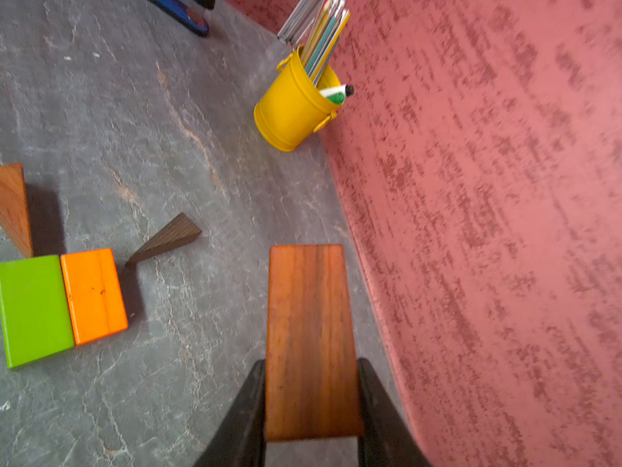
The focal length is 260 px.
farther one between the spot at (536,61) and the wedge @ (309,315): the spot at (536,61)
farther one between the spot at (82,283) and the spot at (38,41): the spot at (38,41)
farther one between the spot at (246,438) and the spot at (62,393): the spot at (62,393)
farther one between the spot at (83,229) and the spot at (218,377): the spot at (218,377)
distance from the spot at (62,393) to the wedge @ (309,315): 206 mm
